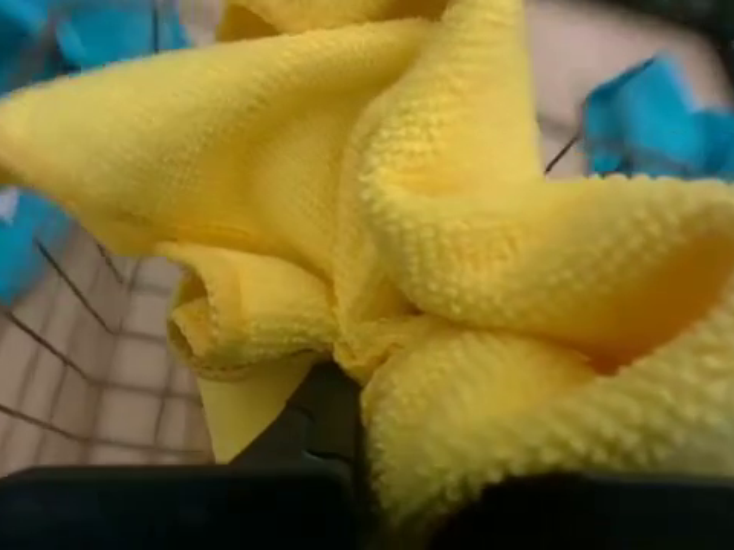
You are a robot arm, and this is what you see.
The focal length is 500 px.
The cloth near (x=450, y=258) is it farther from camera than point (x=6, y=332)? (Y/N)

N

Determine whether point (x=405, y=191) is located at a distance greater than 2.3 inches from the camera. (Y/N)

Y

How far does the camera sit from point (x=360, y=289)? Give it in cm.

8.9 centimetres

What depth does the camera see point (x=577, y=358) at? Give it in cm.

7.5 centimetres

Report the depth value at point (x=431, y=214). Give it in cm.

7.8 centimetres

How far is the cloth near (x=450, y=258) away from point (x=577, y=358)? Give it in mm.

23 millimetres

